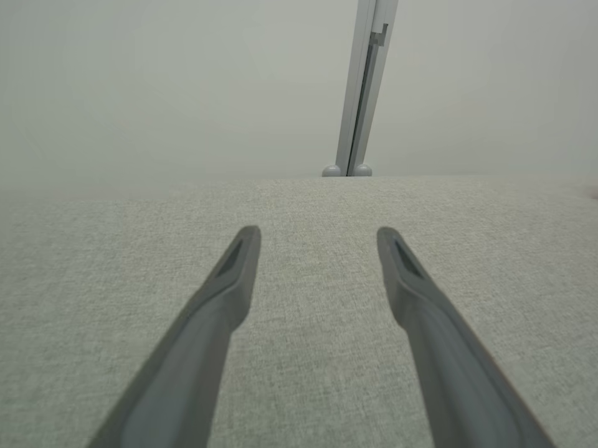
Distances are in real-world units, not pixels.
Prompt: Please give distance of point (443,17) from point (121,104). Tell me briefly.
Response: About 55.0 centimetres apart.

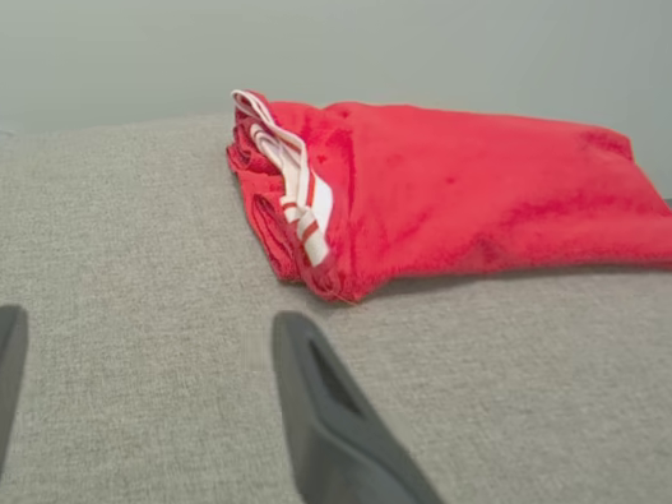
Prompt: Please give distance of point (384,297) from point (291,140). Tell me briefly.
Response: About 10.1 centimetres apart.

